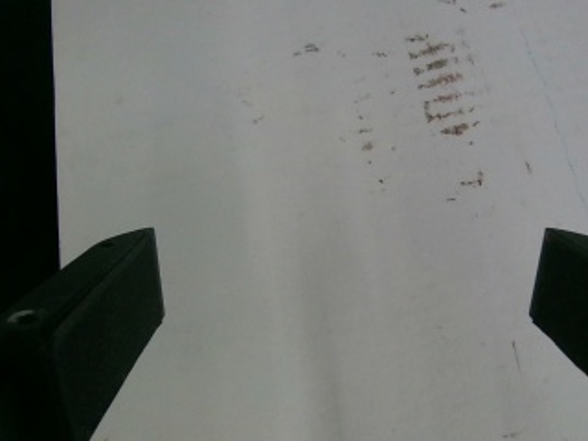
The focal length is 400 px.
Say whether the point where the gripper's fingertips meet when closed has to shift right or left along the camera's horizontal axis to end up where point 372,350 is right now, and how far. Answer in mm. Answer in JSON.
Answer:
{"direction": "right", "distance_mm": 28}

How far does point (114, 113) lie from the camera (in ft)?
0.816

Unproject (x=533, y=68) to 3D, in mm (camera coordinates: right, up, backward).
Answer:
(151, 95, -243)

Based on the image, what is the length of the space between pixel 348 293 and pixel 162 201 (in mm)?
119

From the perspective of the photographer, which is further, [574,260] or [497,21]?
[497,21]

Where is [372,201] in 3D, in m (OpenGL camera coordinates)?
(0.045, 0.011, -0.229)

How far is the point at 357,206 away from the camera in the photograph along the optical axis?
0.229 meters

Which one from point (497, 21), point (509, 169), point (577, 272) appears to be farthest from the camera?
point (497, 21)

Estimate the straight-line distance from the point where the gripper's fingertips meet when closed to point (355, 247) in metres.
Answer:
0.114

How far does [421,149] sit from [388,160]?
0.069 feet

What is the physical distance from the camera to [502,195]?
8.90 inches

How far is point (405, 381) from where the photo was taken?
0.677 feet

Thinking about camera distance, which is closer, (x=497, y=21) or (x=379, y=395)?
(x=379, y=395)

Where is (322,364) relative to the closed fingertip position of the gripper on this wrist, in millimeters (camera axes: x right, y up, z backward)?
(2, -70, -98)

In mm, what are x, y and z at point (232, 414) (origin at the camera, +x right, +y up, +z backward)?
(-32, -100, -207)

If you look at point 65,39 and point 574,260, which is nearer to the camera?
point 574,260

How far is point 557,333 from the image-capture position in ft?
0.287

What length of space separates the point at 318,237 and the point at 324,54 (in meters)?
0.118

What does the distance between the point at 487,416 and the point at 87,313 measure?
208 millimetres

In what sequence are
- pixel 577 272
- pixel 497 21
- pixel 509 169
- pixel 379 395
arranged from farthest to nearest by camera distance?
pixel 497 21 > pixel 509 169 > pixel 379 395 > pixel 577 272

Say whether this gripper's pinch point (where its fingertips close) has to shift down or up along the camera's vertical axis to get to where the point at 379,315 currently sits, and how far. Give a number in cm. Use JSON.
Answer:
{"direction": "down", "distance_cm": 4.5}

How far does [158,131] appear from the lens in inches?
9.63

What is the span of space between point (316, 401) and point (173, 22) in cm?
24.6

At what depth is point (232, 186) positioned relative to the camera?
23.5cm

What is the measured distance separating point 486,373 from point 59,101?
29.4cm

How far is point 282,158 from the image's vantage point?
0.237 meters

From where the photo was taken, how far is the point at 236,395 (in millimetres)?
209
